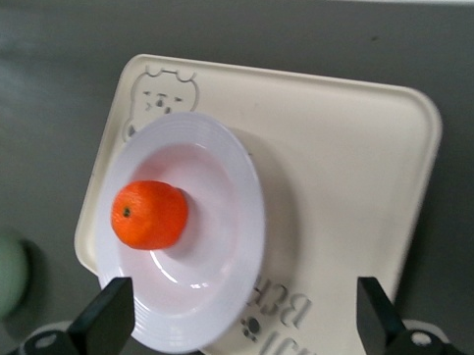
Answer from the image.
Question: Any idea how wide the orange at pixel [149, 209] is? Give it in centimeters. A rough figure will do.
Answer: 7

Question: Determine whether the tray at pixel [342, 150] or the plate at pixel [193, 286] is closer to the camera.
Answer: tray

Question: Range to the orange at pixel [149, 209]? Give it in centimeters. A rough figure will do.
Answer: 35

